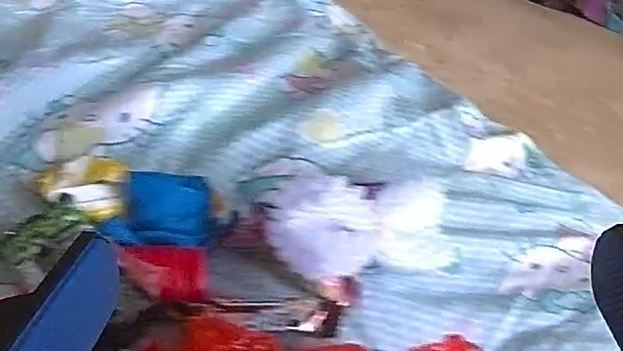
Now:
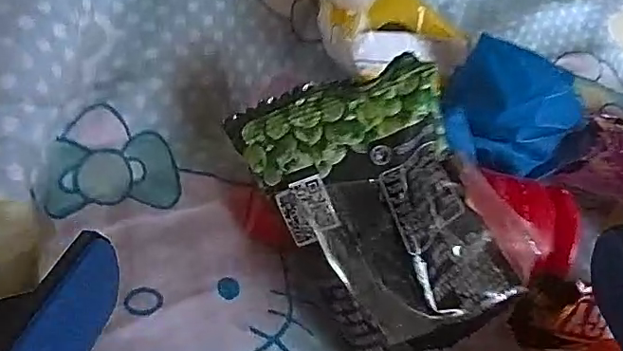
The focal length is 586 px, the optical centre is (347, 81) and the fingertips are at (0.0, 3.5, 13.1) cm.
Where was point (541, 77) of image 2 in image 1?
[165, 188]
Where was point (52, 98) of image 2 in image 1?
out of view
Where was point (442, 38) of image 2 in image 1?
[122, 182]
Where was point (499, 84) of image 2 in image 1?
[139, 200]
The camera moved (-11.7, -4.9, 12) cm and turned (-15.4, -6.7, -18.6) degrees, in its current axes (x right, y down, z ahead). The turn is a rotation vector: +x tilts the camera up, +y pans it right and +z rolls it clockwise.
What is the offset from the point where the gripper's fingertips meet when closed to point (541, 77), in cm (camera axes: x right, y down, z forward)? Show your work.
Same point in image 1: (165, 188)
Lens distortion: too large to triangulate
Depth ~ 17.3 cm
Right of the camera ~ 6.0 cm
Down from the camera ~ -0.1 cm
Offset = (right, down, depth) - fingertips = (6.0, -0.1, 17.3) - (0.0, 3.5, 13.1) = (6.0, -3.6, 4.2) cm
Between the fingers? no
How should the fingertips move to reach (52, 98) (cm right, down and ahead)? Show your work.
Same point in image 1: out of view, so can't triangulate
Depth ~ 11.5 cm
Right of the camera ~ -6.4 cm
Down from the camera ~ 0.4 cm
Offset = (right, down, depth) - fingertips = (-6.4, 0.4, 11.5) - (0.0, 3.5, 13.1) = (-6.4, -3.1, -1.6) cm
Between the fingers? no
